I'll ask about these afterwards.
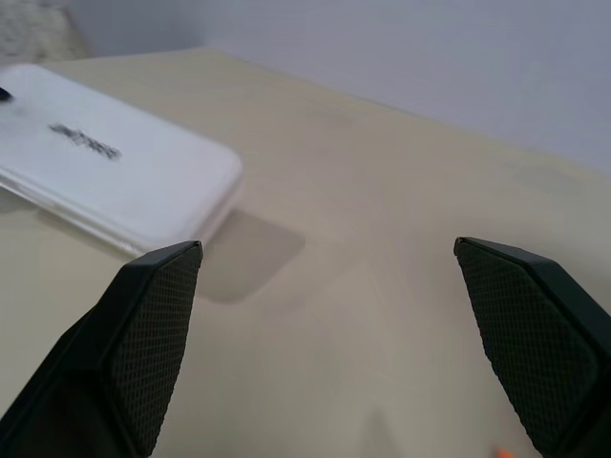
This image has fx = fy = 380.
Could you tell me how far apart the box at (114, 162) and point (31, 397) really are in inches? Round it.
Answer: 8 in
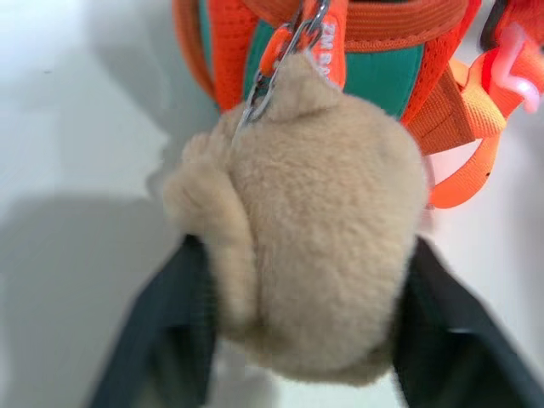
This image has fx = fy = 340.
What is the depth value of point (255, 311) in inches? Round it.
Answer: 3 in
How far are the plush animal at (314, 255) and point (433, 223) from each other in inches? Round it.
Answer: 5 in
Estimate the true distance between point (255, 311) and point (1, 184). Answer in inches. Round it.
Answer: 6 in
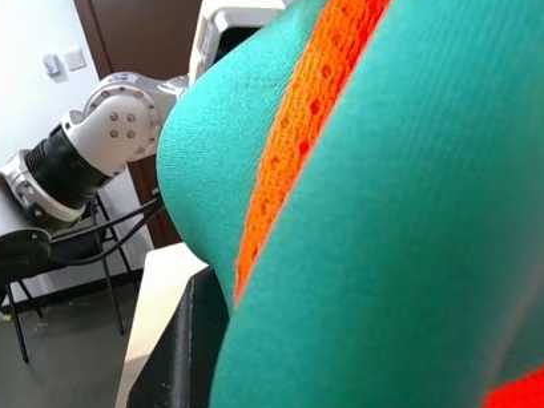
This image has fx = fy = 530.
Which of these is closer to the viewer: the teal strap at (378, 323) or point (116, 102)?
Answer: the teal strap at (378, 323)
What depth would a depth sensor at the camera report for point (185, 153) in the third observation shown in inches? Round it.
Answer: 3 in
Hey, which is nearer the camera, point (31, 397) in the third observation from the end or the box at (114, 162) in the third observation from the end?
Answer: point (31, 397) in the third observation from the end
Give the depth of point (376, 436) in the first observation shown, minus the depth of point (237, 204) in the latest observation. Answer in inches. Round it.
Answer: 4 in
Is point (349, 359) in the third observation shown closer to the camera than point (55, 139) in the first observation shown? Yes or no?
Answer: yes
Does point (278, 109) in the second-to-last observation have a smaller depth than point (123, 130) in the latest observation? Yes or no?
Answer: yes
